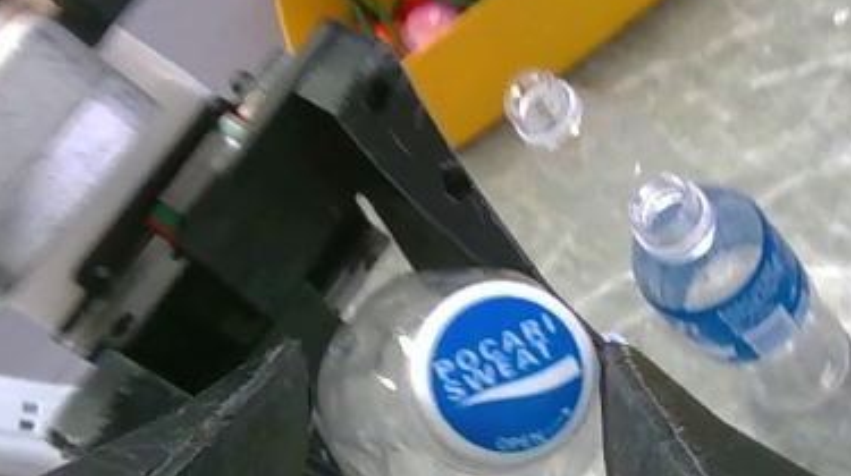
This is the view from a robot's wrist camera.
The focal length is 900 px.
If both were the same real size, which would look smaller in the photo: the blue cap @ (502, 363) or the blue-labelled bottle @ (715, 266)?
the blue-labelled bottle
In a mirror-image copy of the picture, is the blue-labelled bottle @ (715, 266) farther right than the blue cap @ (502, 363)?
no
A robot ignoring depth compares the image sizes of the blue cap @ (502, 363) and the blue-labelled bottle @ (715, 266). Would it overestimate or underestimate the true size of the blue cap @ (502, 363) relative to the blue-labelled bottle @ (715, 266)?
overestimate
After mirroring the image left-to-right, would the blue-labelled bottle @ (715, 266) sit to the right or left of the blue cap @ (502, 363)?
left
